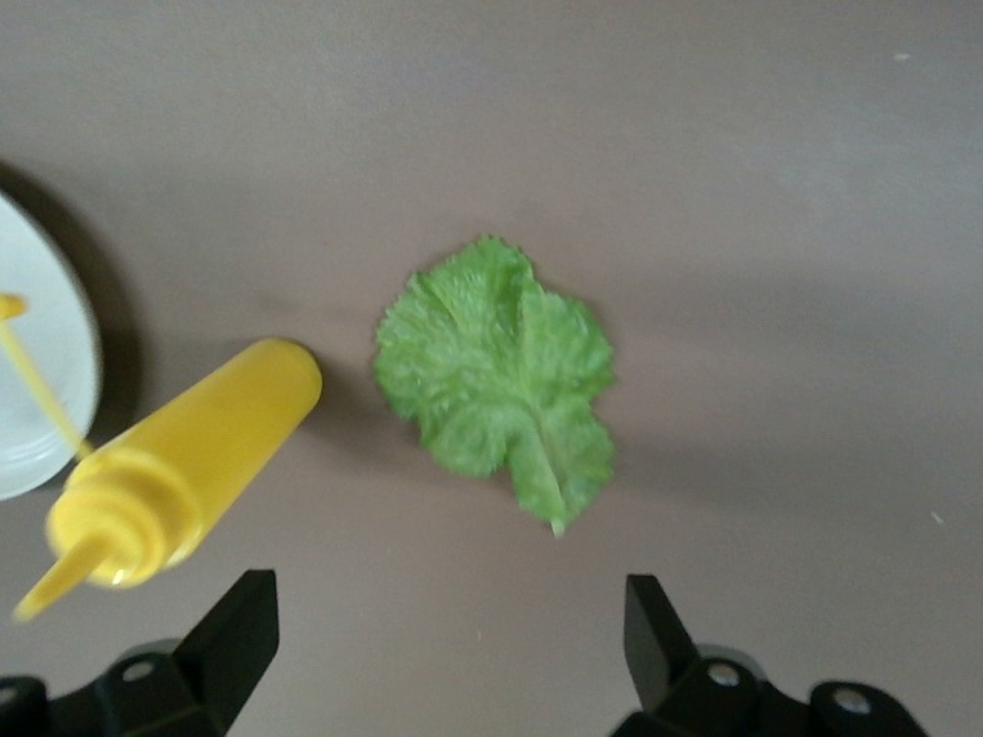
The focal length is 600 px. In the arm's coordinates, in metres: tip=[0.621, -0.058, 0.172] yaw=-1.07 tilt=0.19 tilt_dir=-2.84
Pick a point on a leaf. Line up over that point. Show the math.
Leaf: pixel (496, 361)
Going straight down, the gripper lands at: (482, 395)
Offset right in the picture ≈ 0.008 m
Offset up in the picture ≈ 0.019 m
Picture right, in the arm's axes = (cos(yaw), sin(yaw)) = (cos(-1.07), sin(-1.07)) = (0.480, -0.877)
Picture up, in the arm's axes = (-sin(yaw), cos(yaw)) = (0.877, 0.480)
Move = offset right × picture right + offset up × picture up = 0.008 × (0.480, -0.877) + 0.019 × (0.877, 0.480) = (0.021, 0.002) m
New position = tip + move = (0.621, -0.058) + (0.021, 0.002) = (0.642, -0.056) m
Length of the move = √(0.021² + 0.002²) = 0.021 m
Already lined up (within 0.02 m)? 0.021 ≥ 0.02, so no
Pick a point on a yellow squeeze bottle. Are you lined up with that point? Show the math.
Yellow squeeze bottle: pixel (139, 505)
Going straight down, the gripper lands at: (482, 395)
Offset right in the picture ≈ -0.102 m
Offset up in the picture ≈ 0.011 m (as if seen from straight overhead; perspective puts the point's pixel below the landing spot)
Picture right, in the arm's axes = (cos(yaw), sin(yaw)) = (cos(-1.07), sin(-1.07)) = (0.480, -0.877)
Picture up, in the arm's axes = (-sin(yaw), cos(yaw)) = (0.877, 0.480)
Move = offset right × picture right + offset up × picture up = -0.102 × (0.480, -0.877) + 0.011 × (0.877, 0.480) = (-0.039, 0.095) m
New position = tip + move = (0.621, -0.058) + (-0.039, 0.095) = (0.582, 0.037) m
Length of the move = √((-0.039)² + 0.095²) = 0.103 m
Lined up (within 0.02 m)? 0.103 ≥ 0.02, so no
